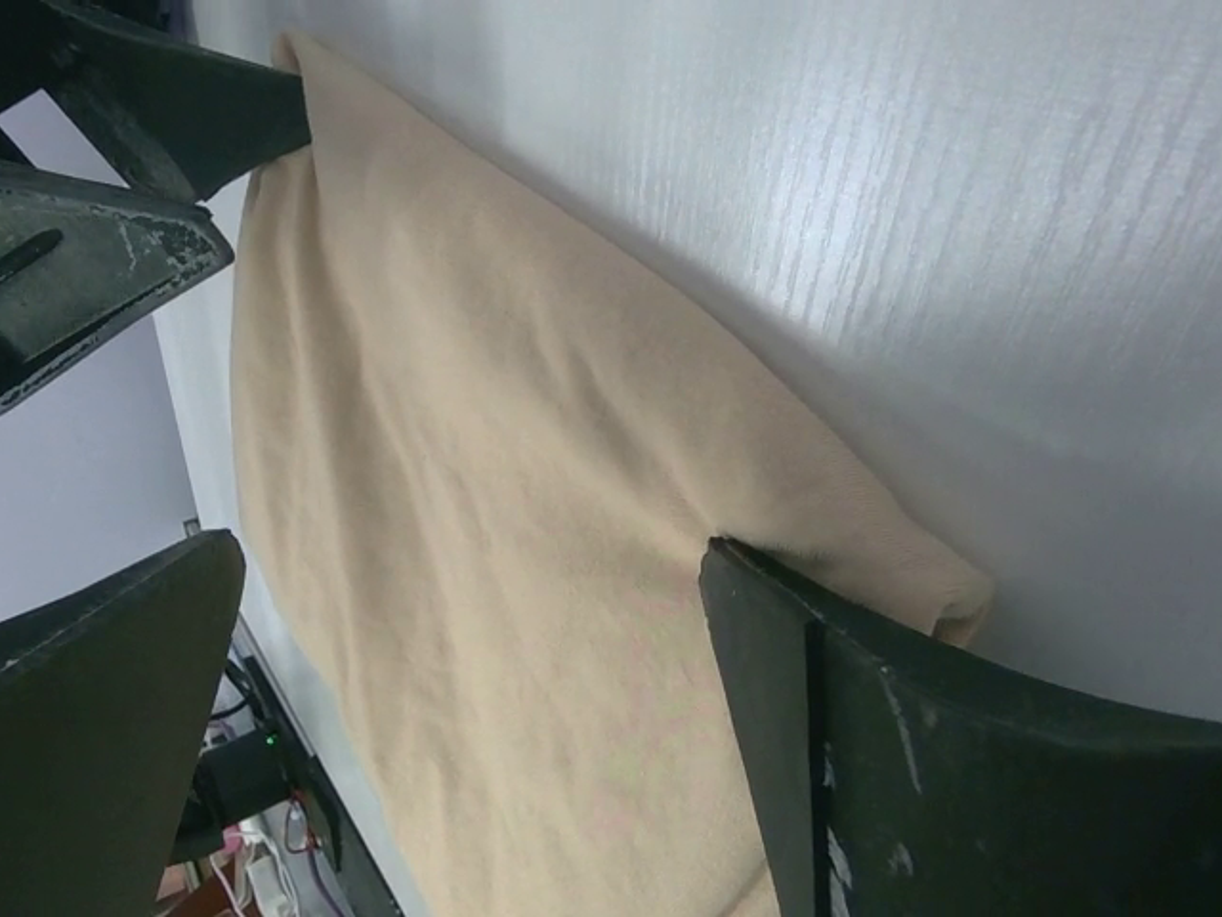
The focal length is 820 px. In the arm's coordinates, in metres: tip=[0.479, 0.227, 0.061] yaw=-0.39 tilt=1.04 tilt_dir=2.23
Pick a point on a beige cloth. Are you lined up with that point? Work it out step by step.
Beige cloth: at (514, 425)
Going straight down, the gripper lands at: (617, 502)
Offset right in the image ≈ -0.036 m
Offset up in the image ≈ 0.005 m
Image right, in the arm's axes = (cos(yaw), sin(yaw)) = (cos(-0.39), sin(-0.39)) = (0.925, -0.380)
Image up, in the arm's axes = (-sin(yaw), cos(yaw)) = (0.380, 0.925)
Move = offset right × image right + offset up × image up = -0.036 × (0.925, -0.380) + 0.005 × (0.380, 0.925) = (-0.031, 0.018) m
Target = tip + move = (0.479, 0.227) + (-0.031, 0.018) = (0.448, 0.245) m
Distance to move = √((-0.031)² + 0.018²) = 0.036 m
Lined up (within 0.02 m)? 0.036 ≥ 0.02, so no
